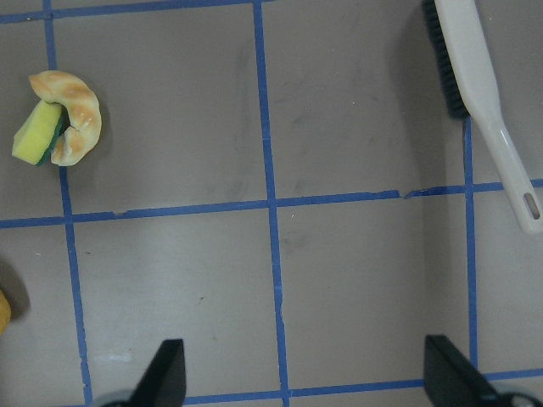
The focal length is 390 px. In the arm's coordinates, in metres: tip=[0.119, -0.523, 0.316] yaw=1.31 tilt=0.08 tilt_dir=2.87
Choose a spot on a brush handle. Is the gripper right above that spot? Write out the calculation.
Brush handle: pixel (459, 16)
Spot straight below the gripper: (284, 248)
Error right in the picture ≈ 0.182 m
Error up in the picture ≈ 0.247 m
Picture right, in the arm's axes = (cos(yaw), sin(yaw)) = (cos(1.31), sin(1.31)) = (0.258, 0.966)
Picture up, in the arm's axes = (-sin(yaw), cos(yaw)) = (-0.966, 0.258)
Move = error right * picture right + error up * picture up = 0.182 * (0.258, 0.966) + 0.247 * (-0.966, 0.258) = (-0.192, 0.240) m
Goal = tip + move = (0.119, -0.523) + (-0.192, 0.240) = (-0.073, -0.283) m
Distance to move = sqrt((-0.192)^2 + 0.240^2) = 0.307 m
Lined up (within 0.02 m)? 0.307 >= 0.02, so no
